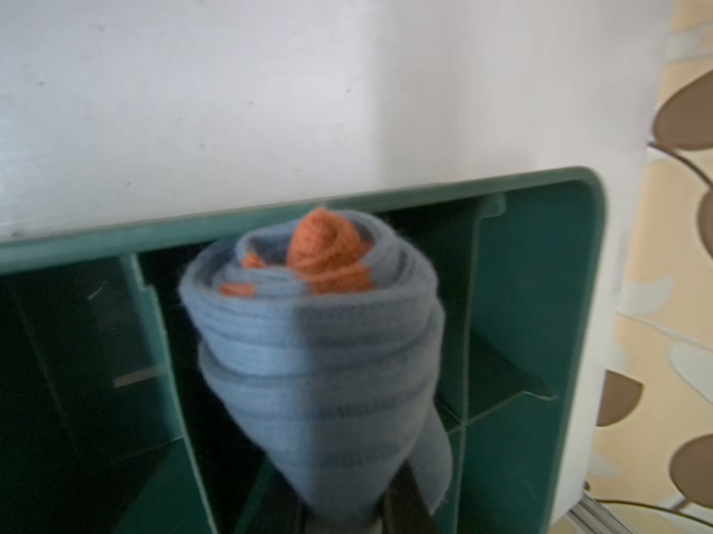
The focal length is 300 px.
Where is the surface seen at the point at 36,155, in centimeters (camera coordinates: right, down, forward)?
(-12.1, -3.9, 10.5)

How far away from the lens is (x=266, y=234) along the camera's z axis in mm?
71

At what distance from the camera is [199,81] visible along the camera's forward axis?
0.405 ft

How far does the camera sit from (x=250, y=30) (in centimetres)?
12.8

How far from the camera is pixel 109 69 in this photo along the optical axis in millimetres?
109

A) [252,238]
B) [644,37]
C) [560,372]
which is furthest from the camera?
[644,37]

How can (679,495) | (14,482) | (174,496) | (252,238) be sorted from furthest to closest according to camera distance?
(679,495) → (174,496) → (14,482) → (252,238)

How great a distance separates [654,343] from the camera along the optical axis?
0.381 meters

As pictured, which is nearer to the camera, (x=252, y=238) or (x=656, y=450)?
(x=252, y=238)

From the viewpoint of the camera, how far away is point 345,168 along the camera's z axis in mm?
165

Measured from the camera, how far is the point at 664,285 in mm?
359

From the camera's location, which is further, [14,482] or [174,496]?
[174,496]

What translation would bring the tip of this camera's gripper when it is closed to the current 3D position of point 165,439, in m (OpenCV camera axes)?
(-0.095, 0.038, 0.061)

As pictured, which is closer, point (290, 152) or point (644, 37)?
point (290, 152)

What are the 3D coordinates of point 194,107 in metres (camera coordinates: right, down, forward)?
(-0.071, -0.065, 0.124)

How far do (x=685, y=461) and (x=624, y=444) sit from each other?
6.0 centimetres

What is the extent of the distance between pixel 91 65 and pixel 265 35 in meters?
0.069

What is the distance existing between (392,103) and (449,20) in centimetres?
5.8

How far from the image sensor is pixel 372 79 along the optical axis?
16.0 centimetres

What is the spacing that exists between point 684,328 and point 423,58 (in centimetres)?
41.1

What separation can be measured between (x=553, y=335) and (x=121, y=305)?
0.710 feet

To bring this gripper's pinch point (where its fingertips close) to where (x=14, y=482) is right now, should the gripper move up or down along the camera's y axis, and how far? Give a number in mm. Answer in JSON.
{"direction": "down", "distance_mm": 23}

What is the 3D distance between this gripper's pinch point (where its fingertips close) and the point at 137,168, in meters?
0.125

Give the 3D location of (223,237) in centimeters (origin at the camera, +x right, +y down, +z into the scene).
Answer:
(-3.2, -0.7, 7.0)

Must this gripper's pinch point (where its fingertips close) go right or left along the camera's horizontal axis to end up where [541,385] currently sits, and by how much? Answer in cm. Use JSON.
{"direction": "right", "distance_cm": 11.1}

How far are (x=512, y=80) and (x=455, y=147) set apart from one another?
0.206 ft

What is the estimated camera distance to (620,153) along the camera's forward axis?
0.295 m
